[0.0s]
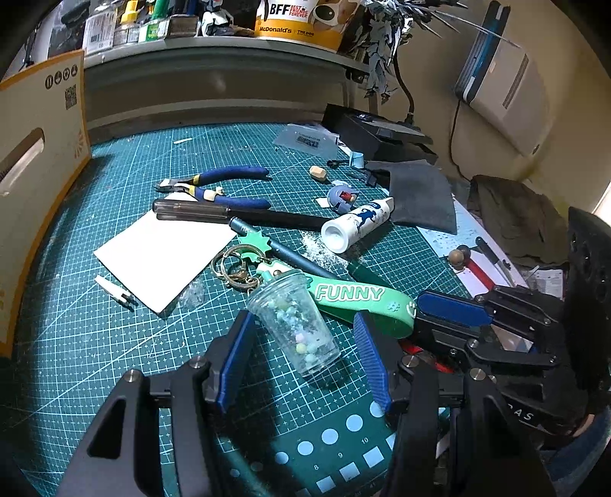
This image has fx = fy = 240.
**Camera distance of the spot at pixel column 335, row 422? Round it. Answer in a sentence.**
The depth is 0.10 meters.

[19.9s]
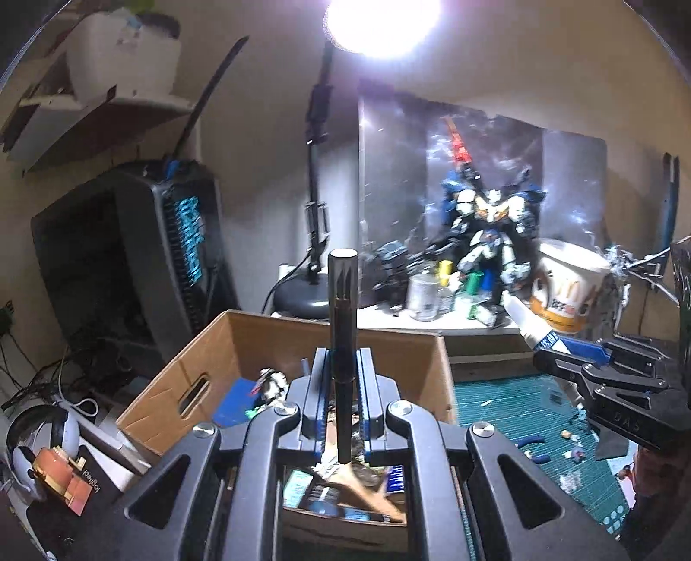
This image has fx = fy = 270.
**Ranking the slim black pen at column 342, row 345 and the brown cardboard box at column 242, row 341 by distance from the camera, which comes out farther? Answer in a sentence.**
I think the brown cardboard box.

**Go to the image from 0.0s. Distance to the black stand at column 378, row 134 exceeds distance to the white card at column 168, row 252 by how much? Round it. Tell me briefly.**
Estimated 0.14 meters.

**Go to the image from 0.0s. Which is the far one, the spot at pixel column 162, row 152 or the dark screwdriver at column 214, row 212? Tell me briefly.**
The spot at pixel column 162, row 152, by depth.

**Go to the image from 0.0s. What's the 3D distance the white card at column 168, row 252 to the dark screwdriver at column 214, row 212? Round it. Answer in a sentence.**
That's roughly 0.05 meters.

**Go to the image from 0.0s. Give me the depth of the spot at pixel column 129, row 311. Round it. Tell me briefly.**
0.11 meters or so.

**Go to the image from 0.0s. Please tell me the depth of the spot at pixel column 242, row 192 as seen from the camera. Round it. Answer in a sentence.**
The camera is 0.21 meters from the spot at pixel column 242, row 192.

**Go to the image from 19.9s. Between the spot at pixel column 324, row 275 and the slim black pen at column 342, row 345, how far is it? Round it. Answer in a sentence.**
It comes to 0.41 meters.

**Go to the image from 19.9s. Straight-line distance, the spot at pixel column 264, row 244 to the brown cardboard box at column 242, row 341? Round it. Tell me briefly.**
About 0.21 meters, straight-line.

